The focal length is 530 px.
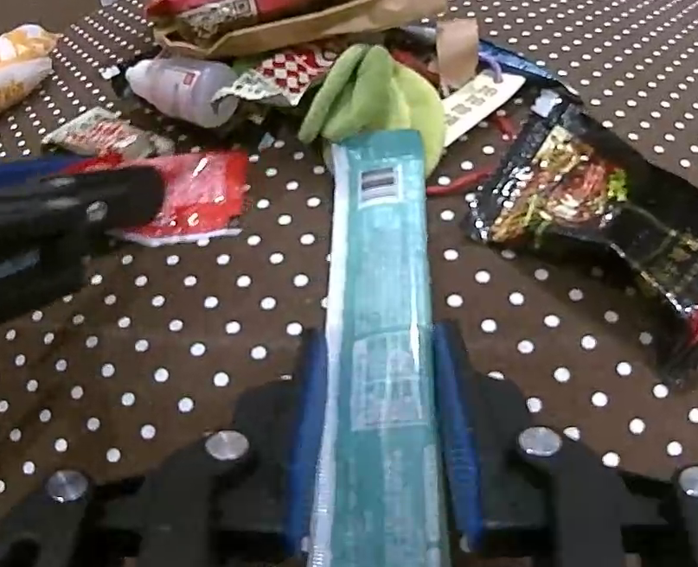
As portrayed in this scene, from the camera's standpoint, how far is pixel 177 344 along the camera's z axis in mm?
142

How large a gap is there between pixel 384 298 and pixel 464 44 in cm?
11.3

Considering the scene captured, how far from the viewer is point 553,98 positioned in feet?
0.496

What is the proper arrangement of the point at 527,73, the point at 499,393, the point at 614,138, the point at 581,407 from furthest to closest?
the point at 527,73 > the point at 614,138 > the point at 581,407 > the point at 499,393

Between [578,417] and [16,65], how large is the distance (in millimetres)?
291

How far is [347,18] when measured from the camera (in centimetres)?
17.7

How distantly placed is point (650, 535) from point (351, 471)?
0.194ft

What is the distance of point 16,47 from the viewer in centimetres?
22.4

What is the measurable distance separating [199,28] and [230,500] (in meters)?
0.159

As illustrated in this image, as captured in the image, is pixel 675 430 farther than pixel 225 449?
Yes

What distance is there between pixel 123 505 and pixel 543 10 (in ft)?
0.975

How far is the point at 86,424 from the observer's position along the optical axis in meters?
0.127

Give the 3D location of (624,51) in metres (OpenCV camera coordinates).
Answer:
(0.139, -0.113, 0.223)

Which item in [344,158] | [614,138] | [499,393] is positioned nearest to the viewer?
[499,393]

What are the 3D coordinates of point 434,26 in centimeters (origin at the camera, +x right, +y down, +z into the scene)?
(3.4, -10.1, 19.2)

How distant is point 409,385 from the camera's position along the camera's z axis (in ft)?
0.370

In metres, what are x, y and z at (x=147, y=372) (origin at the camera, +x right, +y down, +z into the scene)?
(-0.055, 0.025, 0.137)

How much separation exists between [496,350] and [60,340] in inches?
4.93

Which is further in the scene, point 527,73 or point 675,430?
point 527,73

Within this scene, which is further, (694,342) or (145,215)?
(145,215)

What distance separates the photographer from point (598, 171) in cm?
14.6

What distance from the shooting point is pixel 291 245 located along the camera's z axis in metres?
0.161

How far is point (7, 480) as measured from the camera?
11.7cm
